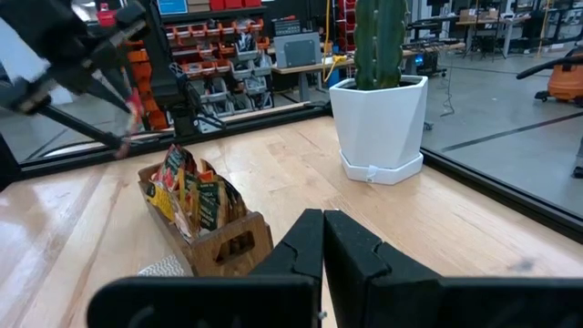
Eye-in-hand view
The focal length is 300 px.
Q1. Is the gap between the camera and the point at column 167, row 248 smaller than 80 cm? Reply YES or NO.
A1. YES

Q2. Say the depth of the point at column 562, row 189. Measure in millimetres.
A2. I'd estimate 1835 mm.

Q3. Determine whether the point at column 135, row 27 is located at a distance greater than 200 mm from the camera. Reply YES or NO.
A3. YES

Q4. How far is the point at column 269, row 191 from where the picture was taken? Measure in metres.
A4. Approximately 0.462 m.

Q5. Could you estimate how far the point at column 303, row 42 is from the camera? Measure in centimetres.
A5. The point at column 303, row 42 sits about 214.1 cm away.

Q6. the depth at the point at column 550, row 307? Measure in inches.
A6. The point at column 550, row 307 sits about 1.4 in away.

